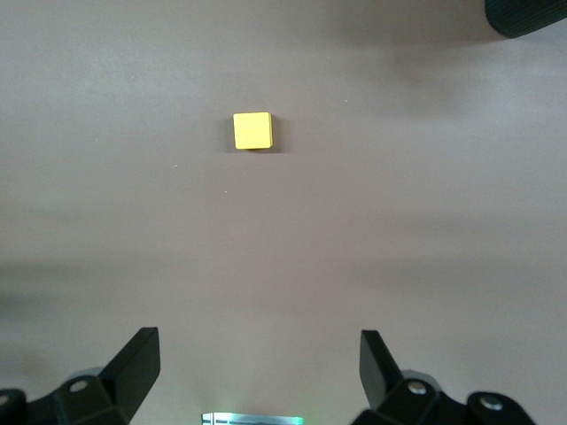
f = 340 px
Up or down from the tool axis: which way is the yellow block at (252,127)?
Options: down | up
up
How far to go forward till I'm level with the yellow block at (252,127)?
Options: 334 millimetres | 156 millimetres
334 millimetres
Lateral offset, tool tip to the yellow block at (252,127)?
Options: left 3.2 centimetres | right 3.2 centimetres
left 3.2 centimetres
